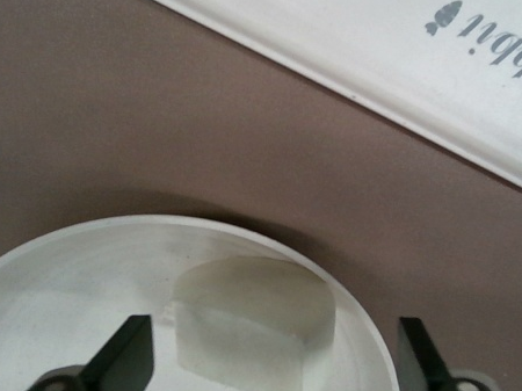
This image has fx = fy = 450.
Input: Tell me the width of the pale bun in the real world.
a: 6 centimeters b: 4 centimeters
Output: a
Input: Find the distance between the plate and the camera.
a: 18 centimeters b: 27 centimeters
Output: a
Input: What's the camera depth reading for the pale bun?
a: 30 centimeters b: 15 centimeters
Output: b
